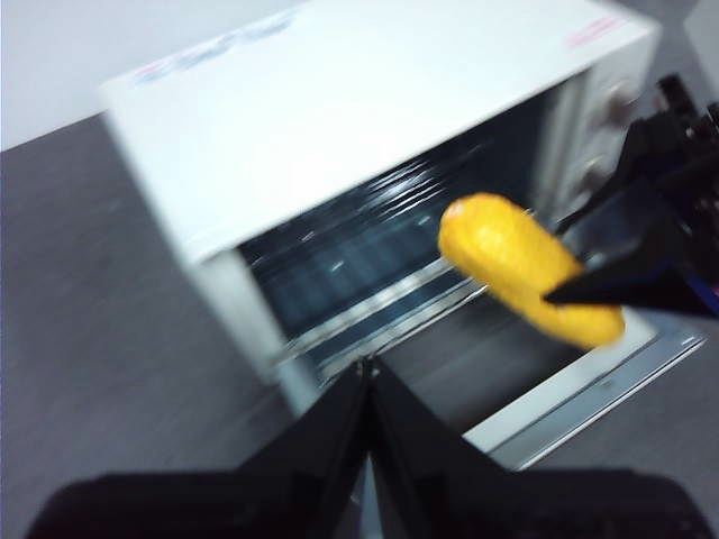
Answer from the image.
The oven near 300,146 right of the gripper? Write 1 for yes and 0 for no. Answer: 0
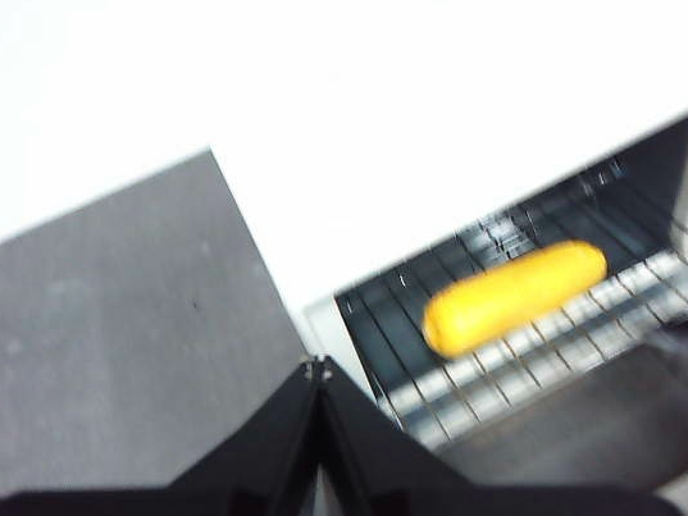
The rack near 438,398 right of the gripper? Write 1 for yes and 0 for no. Answer: 1
